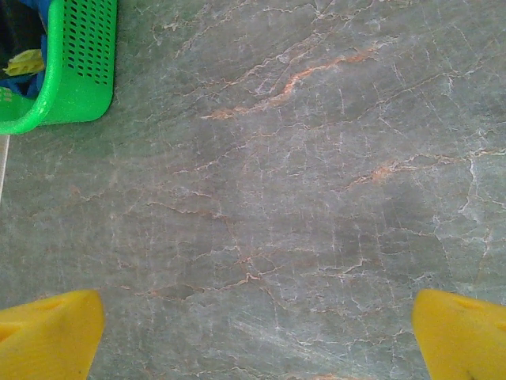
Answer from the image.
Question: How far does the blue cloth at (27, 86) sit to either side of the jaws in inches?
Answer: 9.4 inches to the left

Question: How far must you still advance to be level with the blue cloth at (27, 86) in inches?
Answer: 10.4 inches

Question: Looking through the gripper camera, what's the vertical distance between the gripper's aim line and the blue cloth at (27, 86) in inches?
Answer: 1.1 inches up

